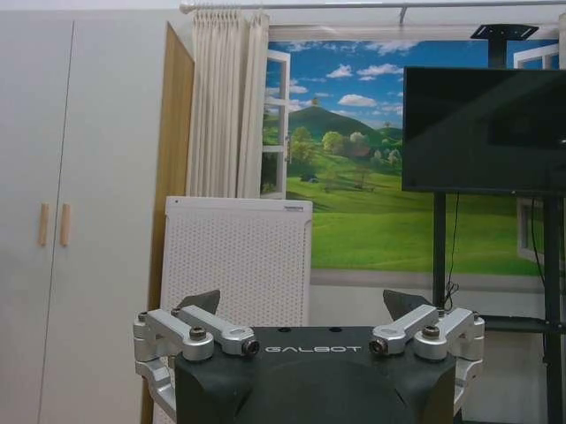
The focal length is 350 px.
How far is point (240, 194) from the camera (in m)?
1.684
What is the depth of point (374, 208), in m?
1.777
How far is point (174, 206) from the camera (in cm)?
131.1
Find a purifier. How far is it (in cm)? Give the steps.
Location: (237, 260)
Endpoints: (163, 259), (309, 264)
Size in the image = √((309 - 163)² + (264 - 259)²) = 146 px
True size ≈ 54.2 cm
Depth = focal length × true size / size in the image = 350 × 54.2 / 146 = 129.9 cm
